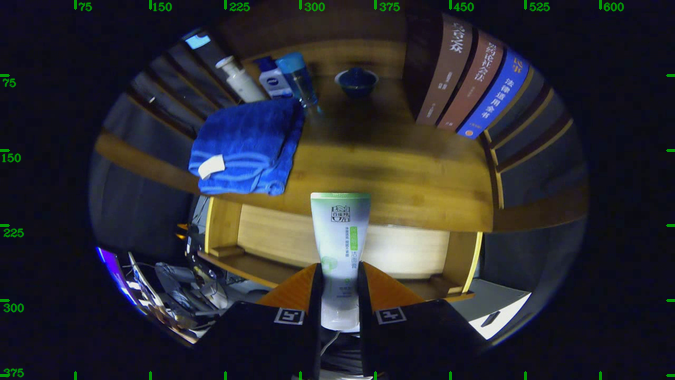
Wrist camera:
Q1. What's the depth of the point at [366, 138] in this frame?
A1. The camera is 25.7 cm from the point at [366, 138].

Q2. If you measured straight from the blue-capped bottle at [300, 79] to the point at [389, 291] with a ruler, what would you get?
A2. Estimated: 31.2 cm.

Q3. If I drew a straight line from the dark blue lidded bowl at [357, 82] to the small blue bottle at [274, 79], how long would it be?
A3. It comes to 15.0 cm.

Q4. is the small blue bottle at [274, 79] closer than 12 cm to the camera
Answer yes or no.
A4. No.

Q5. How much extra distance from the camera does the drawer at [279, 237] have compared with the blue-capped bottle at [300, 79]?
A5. Roughly 15.3 cm farther from the camera.

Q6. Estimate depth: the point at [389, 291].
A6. Roughly 8.9 cm from the viewpoint.

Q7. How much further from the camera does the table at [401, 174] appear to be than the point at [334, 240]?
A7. Something like 11.0 cm.

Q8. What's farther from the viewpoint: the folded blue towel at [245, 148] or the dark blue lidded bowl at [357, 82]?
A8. My answer is the dark blue lidded bowl.

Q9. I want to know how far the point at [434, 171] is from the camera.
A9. I'd say 23.2 cm.

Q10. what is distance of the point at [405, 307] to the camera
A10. Approximately 6.3 cm.

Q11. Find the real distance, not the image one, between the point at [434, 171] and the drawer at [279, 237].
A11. About 33.7 cm.

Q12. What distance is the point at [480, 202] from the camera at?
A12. Close to 20.9 cm.

